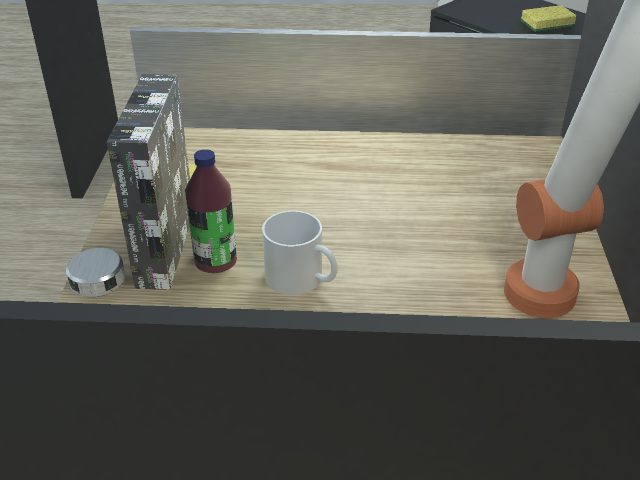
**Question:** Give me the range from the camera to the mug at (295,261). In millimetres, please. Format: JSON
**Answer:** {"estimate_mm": 1165}

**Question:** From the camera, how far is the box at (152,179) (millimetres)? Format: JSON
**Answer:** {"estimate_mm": 1091}

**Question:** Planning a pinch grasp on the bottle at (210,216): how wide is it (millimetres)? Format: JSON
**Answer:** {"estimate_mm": 65}

